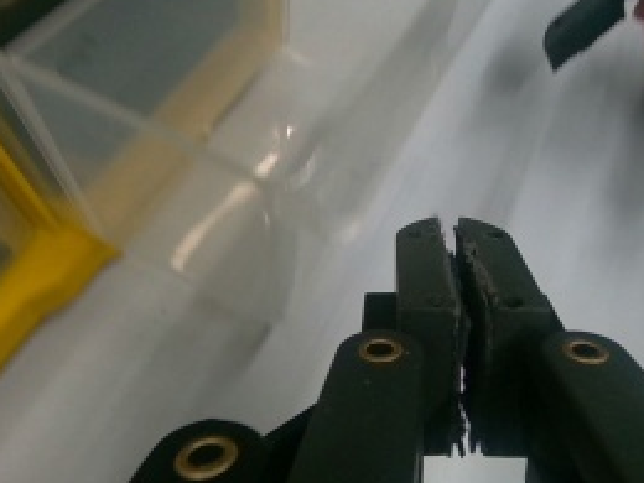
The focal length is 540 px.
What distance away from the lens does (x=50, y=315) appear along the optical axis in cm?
20.2

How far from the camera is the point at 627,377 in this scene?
0.061 m

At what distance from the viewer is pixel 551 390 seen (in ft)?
0.208

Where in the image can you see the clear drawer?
(286, 120)

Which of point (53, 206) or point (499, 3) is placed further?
point (499, 3)

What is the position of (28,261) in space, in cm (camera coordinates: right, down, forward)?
(-9.1, 0.6, 18.4)

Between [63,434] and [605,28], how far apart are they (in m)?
0.260

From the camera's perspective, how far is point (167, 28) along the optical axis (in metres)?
0.165

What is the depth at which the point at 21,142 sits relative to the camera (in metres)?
0.145

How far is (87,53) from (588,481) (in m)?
0.140

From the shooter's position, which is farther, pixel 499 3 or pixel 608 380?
pixel 499 3

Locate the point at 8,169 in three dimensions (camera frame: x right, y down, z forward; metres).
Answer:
(-0.083, -0.019, 0.157)

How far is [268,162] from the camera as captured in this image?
0.785 feet

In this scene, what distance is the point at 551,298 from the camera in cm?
21.0

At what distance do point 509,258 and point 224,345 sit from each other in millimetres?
134

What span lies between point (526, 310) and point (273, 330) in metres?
0.139

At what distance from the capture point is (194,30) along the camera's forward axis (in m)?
0.181

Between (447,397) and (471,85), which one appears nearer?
(447,397)
